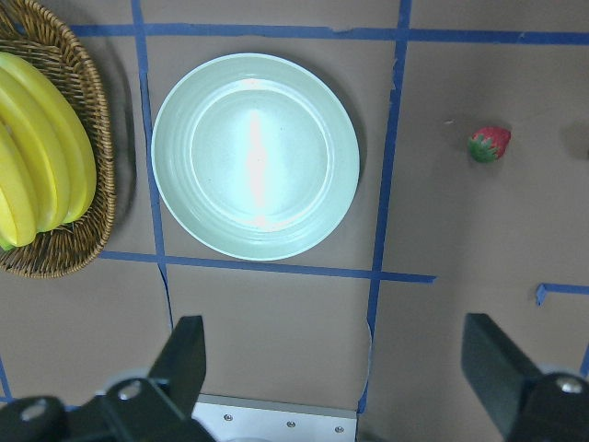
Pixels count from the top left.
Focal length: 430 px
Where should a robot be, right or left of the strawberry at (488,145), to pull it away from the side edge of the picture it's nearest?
Left.
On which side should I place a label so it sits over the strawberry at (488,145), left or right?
Right.
